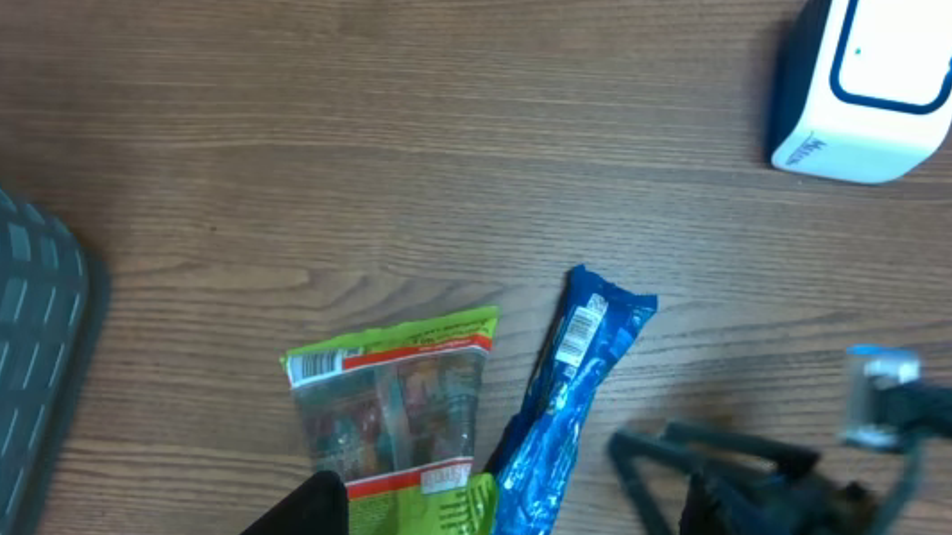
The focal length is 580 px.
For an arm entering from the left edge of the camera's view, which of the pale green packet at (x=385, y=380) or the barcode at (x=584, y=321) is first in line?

the pale green packet

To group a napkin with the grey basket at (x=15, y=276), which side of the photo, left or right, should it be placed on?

left

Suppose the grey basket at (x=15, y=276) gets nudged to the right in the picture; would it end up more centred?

yes

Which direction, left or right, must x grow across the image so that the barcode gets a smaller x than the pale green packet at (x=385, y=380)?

left

